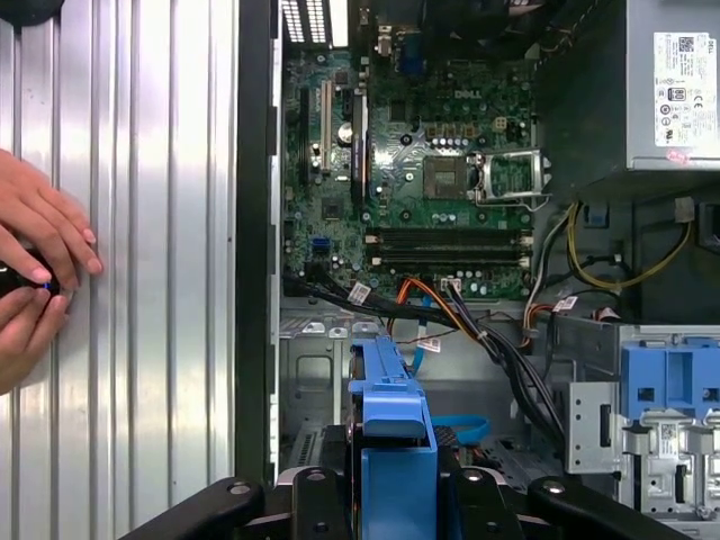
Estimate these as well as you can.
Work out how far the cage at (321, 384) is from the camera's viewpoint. The cage at (321, 384) sits about 449 mm away.
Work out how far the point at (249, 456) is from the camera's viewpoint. The point at (249, 456) sits about 278 mm away.
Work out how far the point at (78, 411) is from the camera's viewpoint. The point at (78, 411) sits about 450 mm away.
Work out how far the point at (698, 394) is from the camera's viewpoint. The point at (698, 394) sits about 283 mm away.
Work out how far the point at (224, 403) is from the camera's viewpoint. The point at (224, 403) sits about 452 mm away.
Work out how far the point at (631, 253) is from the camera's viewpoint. The point at (631, 253) sits about 448 mm away.
